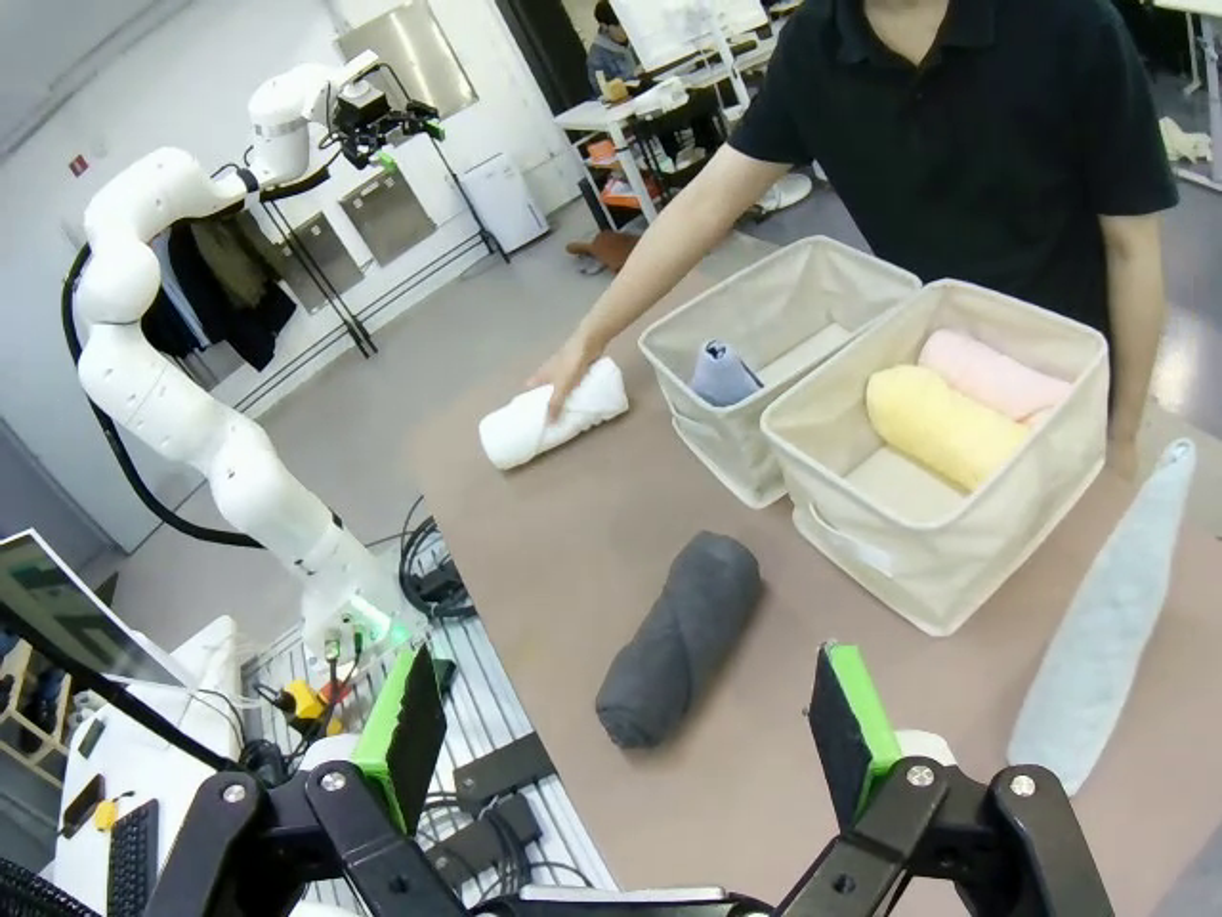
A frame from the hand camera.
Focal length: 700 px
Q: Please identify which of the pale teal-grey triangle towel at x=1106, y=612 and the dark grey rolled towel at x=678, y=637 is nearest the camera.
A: The pale teal-grey triangle towel.
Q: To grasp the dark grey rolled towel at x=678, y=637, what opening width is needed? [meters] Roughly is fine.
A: 0.08 meters.
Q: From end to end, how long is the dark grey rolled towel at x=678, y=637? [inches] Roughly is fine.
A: 8 inches.
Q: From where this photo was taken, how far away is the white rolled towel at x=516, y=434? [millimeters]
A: 936 millimeters.
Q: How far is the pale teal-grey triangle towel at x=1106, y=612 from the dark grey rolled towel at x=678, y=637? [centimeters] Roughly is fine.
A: 34 centimeters.
